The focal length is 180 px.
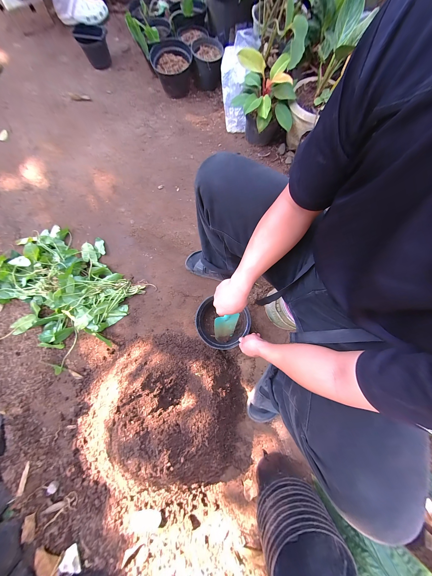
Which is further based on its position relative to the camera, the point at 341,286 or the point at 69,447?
the point at 69,447

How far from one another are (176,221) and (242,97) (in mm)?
499

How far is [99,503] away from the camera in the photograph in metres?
0.586

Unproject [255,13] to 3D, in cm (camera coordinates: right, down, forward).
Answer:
(15.6, -107.7, 72.2)

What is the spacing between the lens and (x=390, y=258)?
7.55 inches

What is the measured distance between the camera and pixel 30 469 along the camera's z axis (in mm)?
596

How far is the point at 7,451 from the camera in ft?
1.991

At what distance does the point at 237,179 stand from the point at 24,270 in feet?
2.768

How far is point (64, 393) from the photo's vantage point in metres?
0.656

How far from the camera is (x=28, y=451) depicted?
60.7cm

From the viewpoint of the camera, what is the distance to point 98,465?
585 millimetres

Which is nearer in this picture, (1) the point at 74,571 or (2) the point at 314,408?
(2) the point at 314,408

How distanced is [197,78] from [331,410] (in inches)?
52.02

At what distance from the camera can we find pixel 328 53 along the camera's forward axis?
578 millimetres

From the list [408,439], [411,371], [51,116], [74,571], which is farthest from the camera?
[51,116]

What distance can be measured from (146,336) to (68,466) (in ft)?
1.543

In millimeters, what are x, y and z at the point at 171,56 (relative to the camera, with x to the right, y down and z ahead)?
(-192, -1005, 798)

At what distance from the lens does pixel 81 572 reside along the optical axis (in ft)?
1.746

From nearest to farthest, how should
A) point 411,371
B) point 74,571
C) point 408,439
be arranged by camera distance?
point 411,371
point 408,439
point 74,571

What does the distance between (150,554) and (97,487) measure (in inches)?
9.70

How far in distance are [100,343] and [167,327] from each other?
0.260 m

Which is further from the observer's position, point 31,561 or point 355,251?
point 31,561

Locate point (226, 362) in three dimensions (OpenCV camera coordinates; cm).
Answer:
(3.7, 26.4, 65.2)
